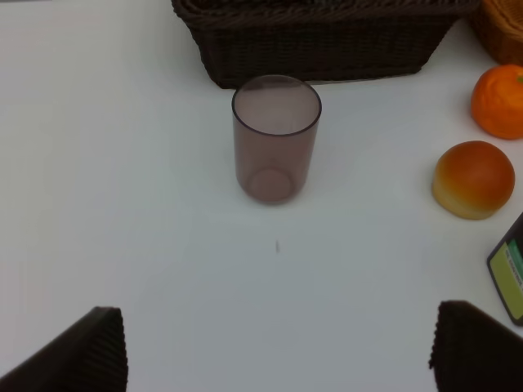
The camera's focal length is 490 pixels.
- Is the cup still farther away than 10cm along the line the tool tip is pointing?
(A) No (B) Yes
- (B) Yes
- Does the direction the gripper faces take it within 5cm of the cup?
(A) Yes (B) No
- (A) Yes
